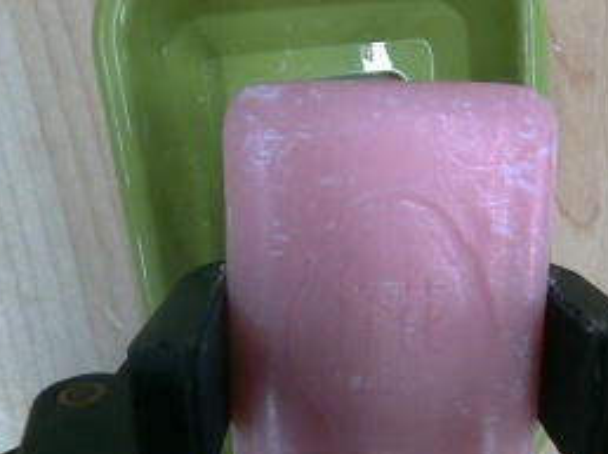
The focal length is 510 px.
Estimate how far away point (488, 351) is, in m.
0.080
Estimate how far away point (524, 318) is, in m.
0.080
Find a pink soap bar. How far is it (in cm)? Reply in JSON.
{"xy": [387, 175], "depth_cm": 7.3}
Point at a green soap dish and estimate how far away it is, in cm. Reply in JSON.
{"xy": [184, 52], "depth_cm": 11.6}
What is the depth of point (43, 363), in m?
0.143
